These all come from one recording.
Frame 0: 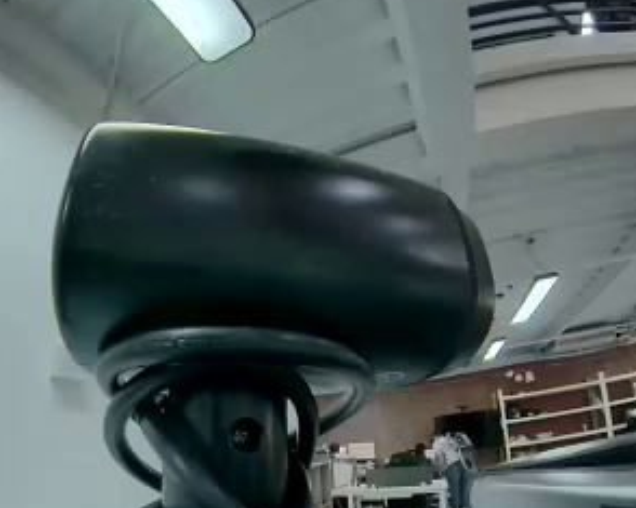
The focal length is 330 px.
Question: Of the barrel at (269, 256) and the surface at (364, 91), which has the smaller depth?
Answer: Comparing the barrel at (269, 256) and the surface at (364, 91), the smaller distance from the camera belongs to the barrel at (269, 256).

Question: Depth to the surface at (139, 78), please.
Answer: The distance from the camera to the surface at (139, 78) is 50.9 inches.

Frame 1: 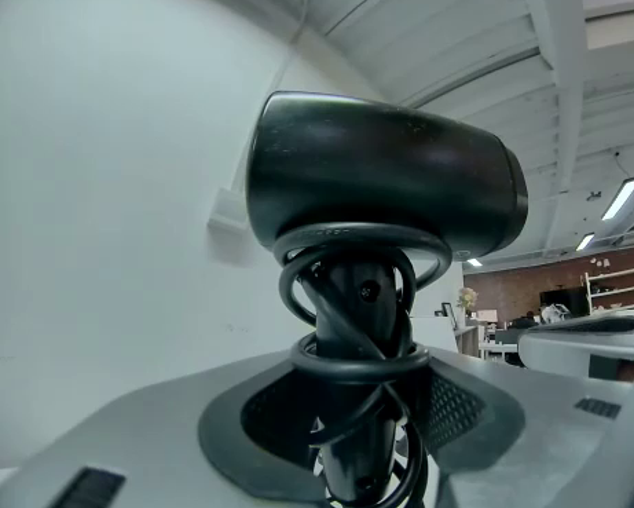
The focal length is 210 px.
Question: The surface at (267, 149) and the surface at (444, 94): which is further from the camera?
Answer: Of the surface at (267, 149) and the surface at (444, 94), the one sitting further away is the surface at (444, 94).

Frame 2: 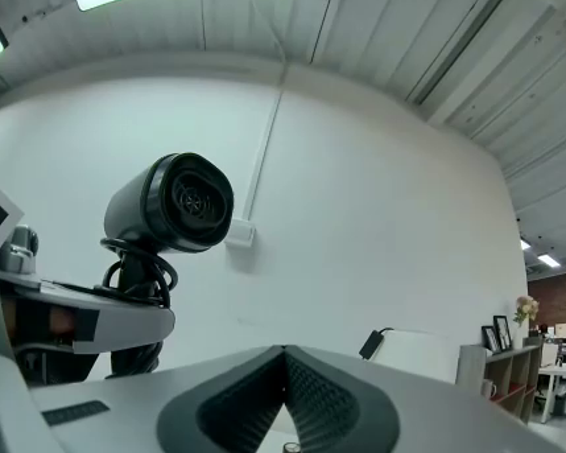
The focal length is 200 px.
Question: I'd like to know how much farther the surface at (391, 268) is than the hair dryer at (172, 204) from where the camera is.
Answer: The surface at (391, 268) is more remote from the camera than the hair dryer at (172, 204) by 23.1 inches.

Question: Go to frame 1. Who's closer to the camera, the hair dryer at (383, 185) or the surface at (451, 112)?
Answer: In the depth comparison of the hair dryer at (383, 185) and the surface at (451, 112), the closer one is the hair dryer at (383, 185).

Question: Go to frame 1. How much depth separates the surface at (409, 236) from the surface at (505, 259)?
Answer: Compared with the surface at (409, 236), the surface at (505, 259) is farther from the lens by 146.6 inches.

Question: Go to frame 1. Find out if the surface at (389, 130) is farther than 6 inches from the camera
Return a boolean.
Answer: false

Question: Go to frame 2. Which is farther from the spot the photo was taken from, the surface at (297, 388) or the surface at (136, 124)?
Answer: Of the pair the surface at (297, 388) and the surface at (136, 124), the one farther out is the surface at (136, 124).

